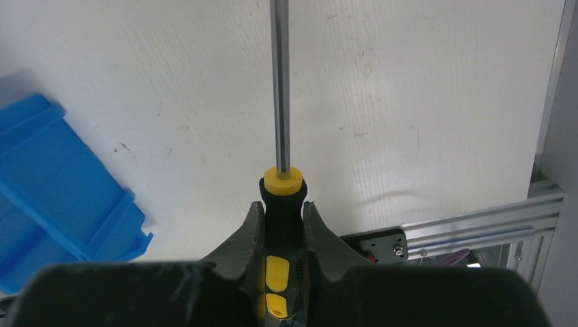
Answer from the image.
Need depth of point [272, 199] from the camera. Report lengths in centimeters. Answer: It's roughly 12.6 cm from the lens.
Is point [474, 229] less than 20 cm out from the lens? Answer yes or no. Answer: no
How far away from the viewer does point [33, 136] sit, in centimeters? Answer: It's 30.4 cm away.
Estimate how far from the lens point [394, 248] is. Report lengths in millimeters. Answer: The depth is 465 mm.
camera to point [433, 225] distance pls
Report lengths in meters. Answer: Roughly 0.440 m.
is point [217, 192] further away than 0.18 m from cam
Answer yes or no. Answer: yes
